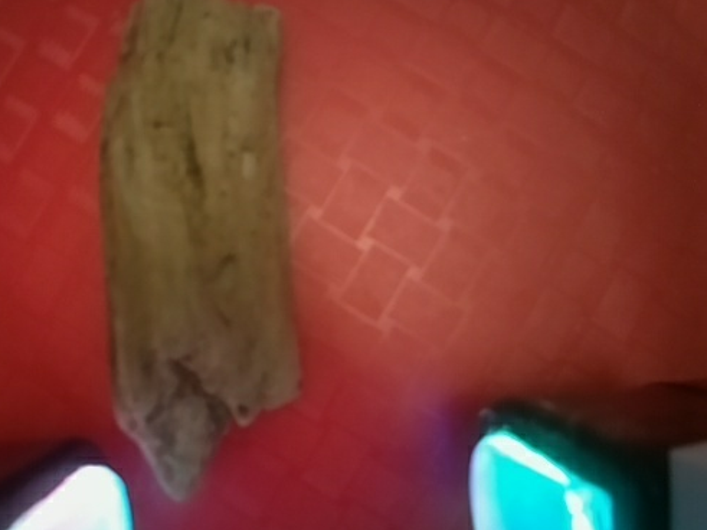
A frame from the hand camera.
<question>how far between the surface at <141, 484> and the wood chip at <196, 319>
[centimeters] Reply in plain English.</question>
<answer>The distance from the surface at <141, 484> to the wood chip at <196, 319> is 2.9 cm.</answer>
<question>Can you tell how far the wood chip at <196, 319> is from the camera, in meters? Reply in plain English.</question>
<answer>From the viewpoint of this photo, the wood chip at <196, 319> is 0.053 m away.</answer>
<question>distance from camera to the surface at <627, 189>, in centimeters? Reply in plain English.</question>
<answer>Relative to the camera, the surface at <627, 189> sits at a depth of 7.4 cm.</answer>
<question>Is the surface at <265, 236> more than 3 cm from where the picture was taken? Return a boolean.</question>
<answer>true</answer>
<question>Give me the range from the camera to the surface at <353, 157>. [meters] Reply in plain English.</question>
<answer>The surface at <353, 157> lies at roughly 0.069 m from the camera.</answer>
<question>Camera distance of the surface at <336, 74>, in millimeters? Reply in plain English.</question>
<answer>The distance between the lens and the surface at <336, 74> is 69 mm.</answer>
